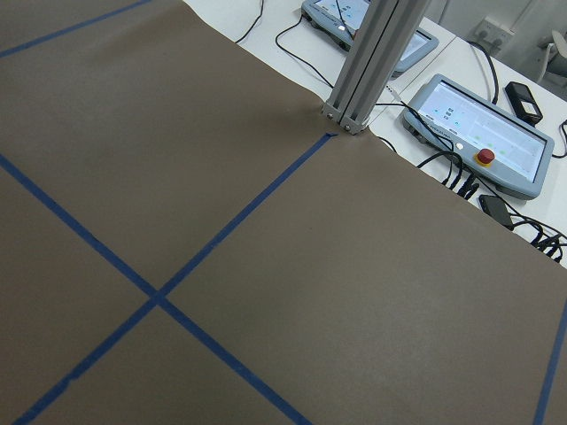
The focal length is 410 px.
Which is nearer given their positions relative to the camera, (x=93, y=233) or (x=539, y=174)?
(x=93, y=233)

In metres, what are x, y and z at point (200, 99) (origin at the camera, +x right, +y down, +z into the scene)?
(-0.121, -0.161, 0.593)

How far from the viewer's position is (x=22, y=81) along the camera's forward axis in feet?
1.75

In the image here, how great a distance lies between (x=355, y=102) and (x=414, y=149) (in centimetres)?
26.7

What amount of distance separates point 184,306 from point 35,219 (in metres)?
0.18

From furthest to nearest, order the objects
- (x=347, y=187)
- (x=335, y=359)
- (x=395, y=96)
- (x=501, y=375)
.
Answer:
(x=395, y=96) > (x=347, y=187) > (x=501, y=375) > (x=335, y=359)

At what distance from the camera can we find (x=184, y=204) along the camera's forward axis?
487mm

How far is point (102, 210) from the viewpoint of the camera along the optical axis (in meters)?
0.46

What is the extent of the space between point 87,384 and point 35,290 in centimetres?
10.6

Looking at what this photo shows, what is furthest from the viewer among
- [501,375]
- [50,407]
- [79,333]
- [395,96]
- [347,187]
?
[395,96]

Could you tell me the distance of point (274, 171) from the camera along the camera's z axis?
55.0 cm

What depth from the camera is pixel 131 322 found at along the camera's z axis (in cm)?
39.7

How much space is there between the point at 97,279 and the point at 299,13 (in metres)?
0.84

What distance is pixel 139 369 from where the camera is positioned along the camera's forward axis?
0.38 meters

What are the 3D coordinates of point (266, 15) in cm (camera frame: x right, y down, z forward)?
(-4.3, -45.9, 96.0)

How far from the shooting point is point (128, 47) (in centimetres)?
61.9

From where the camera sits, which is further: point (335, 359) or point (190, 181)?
point (190, 181)

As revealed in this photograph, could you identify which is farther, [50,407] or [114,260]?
[114,260]

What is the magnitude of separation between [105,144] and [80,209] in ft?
0.33

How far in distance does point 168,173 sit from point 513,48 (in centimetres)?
228.7

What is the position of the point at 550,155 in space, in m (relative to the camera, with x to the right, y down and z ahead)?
(0.554, -0.116, 0.851)

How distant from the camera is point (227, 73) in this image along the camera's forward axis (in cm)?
63.8

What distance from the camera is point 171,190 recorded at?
493mm
